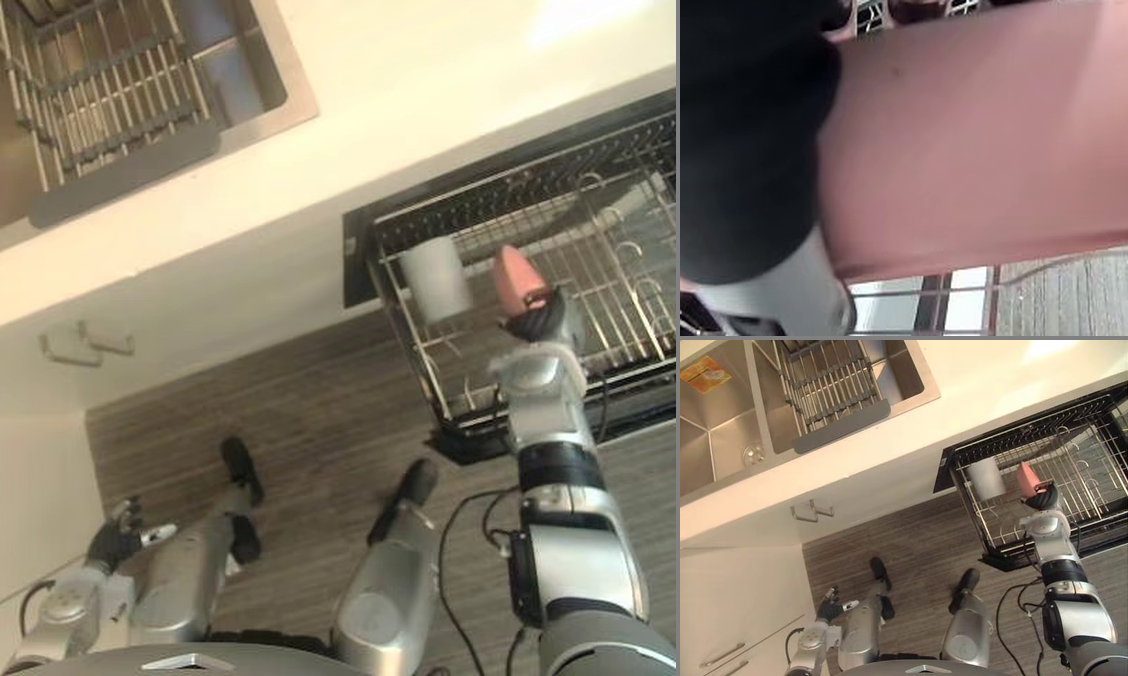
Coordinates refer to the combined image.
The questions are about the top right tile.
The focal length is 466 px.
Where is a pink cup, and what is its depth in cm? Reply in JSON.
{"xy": [1082, 130], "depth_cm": 7.9}
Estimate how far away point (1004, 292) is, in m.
0.258
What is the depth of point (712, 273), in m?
0.071
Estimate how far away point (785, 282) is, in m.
0.075
